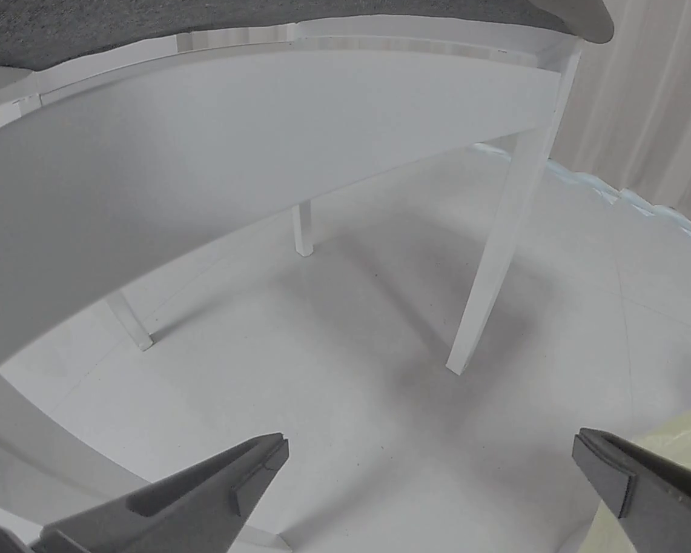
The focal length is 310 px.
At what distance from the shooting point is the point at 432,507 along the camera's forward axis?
0.974ft

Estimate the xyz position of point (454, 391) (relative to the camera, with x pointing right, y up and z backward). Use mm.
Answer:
(148, -163, -404)

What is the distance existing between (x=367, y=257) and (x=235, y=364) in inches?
12.46

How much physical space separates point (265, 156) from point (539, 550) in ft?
1.44

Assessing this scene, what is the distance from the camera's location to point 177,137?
0.173 feet

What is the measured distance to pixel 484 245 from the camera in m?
0.66

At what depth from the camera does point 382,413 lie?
1.278 feet

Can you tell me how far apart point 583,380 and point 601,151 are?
99.6 cm

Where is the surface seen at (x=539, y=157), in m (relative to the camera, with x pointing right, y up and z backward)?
(0.153, 0.100, -0.213)

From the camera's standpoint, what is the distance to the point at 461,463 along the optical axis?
1.081 ft

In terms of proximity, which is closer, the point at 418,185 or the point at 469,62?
the point at 469,62

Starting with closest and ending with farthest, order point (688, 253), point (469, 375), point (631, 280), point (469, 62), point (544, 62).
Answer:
point (469, 62)
point (544, 62)
point (469, 375)
point (631, 280)
point (688, 253)

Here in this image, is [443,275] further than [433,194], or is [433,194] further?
[433,194]

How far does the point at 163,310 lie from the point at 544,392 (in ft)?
2.12

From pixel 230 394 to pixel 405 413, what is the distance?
9.49 inches

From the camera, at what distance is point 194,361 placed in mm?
462

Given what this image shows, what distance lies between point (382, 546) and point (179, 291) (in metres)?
0.52

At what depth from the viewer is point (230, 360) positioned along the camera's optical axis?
46.2cm

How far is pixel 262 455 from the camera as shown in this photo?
0.09 m

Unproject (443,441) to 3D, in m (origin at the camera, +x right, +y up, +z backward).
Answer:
(0.117, -0.210, -0.355)

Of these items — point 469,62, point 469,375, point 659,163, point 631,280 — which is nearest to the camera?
point 469,62

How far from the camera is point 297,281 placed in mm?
583

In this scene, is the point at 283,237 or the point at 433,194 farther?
the point at 433,194
